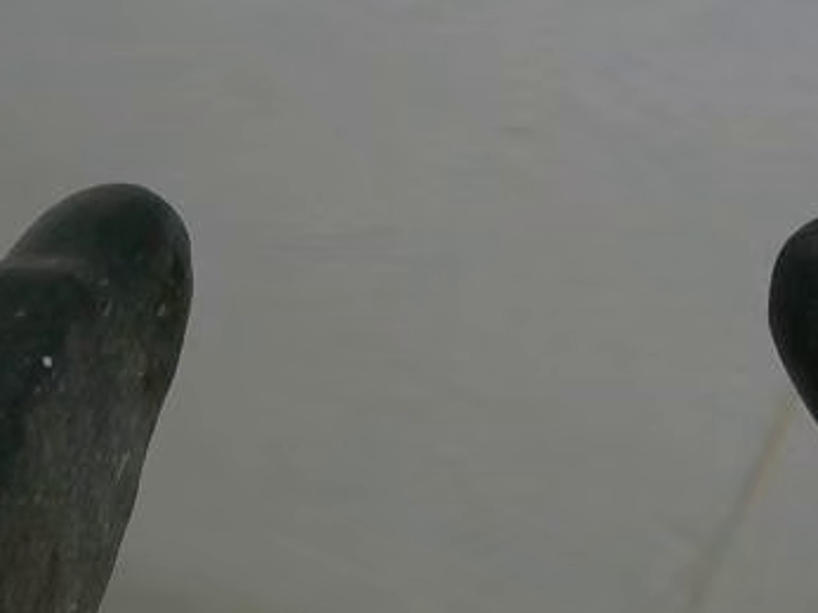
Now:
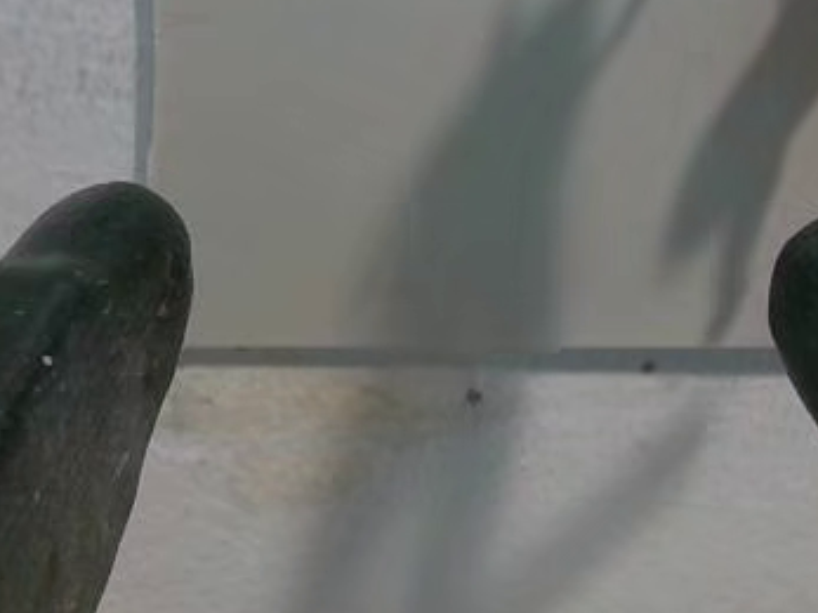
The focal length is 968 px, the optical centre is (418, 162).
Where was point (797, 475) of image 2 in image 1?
[579, 10]
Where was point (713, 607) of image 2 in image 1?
[511, 129]
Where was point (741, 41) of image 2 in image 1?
out of view
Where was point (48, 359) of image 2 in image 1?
on the gripper
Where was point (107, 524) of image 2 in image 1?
on the gripper
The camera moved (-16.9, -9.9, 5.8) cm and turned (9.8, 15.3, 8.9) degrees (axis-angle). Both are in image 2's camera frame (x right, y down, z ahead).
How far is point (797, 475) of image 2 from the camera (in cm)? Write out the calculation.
Same point in image 1: (579, 10)
Lens distortion: small
Corrected for the turn = (579, 10) rotated by (-9.8, -15.3, -8.9) degrees = (307, 175)
Parallax in x = 307 - 797 = -490 px
Pixels from centre = 307 - 418 = -111 px
Depth = (focal length * move right - pixels from centre * move ahead) / parallax = (968 * (-16.9) - (-111) * 5.8) / (-490) = (-16359.2 - (-643.8)) / (-490) = -15715.4 / (-490) = 32.1 cm
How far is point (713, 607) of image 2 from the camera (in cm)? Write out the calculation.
Same point in image 1: (511, 129)
Lens distortion: small
Corrected for the turn = (511, 129) rotated by (-9.8, -15.3, -8.9) degrees = (257, 302)
Parallax in x = 257 - 713 = -456 px
Pixels from centre = 257 - 418 = -161 px
Depth = (focal length * move right - pixels from centre * move ahead) / parallax = (968 * (-16.9) - (-161) * 5.8) / (-456) = (-16359.2 - (-933.8)) / (-456) = -15425.4 / (-456) = 33.8 cm
